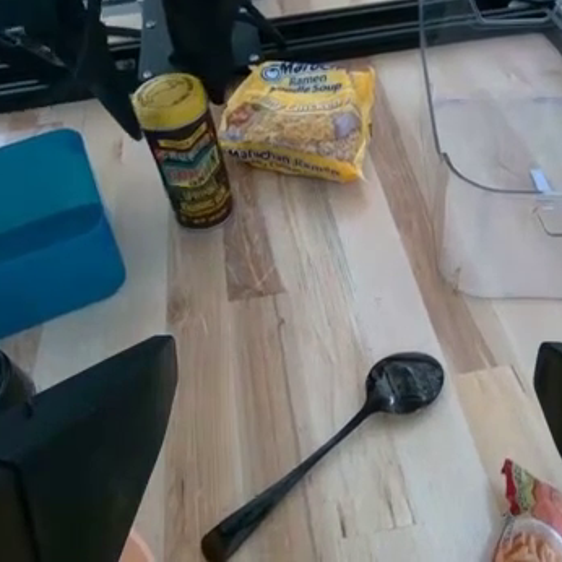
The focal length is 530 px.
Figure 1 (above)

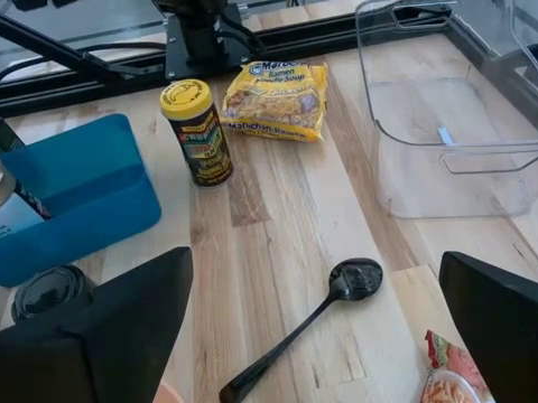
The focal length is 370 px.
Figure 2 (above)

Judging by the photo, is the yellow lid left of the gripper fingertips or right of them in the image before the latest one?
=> left
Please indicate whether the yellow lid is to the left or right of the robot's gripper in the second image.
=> left
